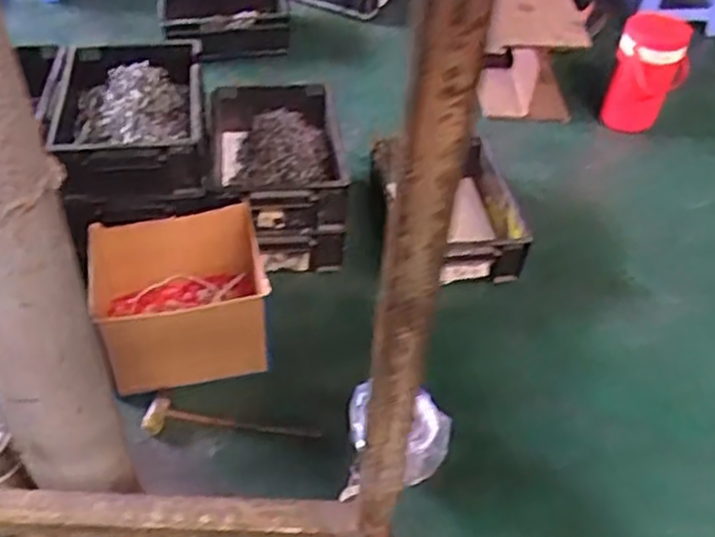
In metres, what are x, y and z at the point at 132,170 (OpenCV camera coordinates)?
(-0.370, -0.161, 1.192)

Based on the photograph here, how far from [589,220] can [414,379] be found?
4.205 feet

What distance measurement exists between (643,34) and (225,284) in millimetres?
1069

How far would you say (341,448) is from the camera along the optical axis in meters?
1.133

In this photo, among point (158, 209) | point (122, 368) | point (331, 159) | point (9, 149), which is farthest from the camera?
point (331, 159)

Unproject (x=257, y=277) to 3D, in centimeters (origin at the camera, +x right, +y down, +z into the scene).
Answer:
(-18.8, 1.7, 137.3)

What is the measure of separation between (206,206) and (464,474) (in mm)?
624

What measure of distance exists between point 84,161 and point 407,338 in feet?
2.904

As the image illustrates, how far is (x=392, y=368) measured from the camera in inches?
18.50

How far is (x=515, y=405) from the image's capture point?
1230 mm

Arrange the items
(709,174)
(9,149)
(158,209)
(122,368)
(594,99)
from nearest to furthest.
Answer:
(9,149) < (122,368) < (158,209) < (709,174) < (594,99)

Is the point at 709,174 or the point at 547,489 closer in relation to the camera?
the point at 547,489

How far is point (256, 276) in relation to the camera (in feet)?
4.499

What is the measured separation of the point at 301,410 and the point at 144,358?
0.865ft

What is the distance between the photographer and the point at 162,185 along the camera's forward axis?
1246 millimetres

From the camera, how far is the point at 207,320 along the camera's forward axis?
45.20 inches

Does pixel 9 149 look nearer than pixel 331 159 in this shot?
Yes

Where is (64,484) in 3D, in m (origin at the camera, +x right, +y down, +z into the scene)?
(-0.322, 0.237, 0.790)

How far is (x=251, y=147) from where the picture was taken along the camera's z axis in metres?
1.475

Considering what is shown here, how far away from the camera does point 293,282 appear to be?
1.414 m

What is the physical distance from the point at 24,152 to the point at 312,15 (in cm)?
161.9

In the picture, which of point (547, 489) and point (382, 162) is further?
point (382, 162)

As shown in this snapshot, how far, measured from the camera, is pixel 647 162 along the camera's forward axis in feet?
5.863
